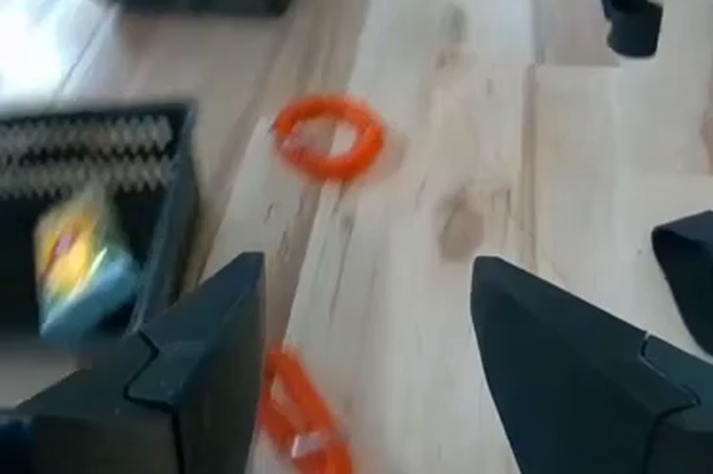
Tell me which way, left or right, the TCP should go for the orange coil near 306,409. -> left
Estimate how far from the lens the orange coil near 306,409 is. -> 22.1 cm
In the end effector frame, what up/down move lines me up with the orange coil near 306,409? -> down: 9.6 cm
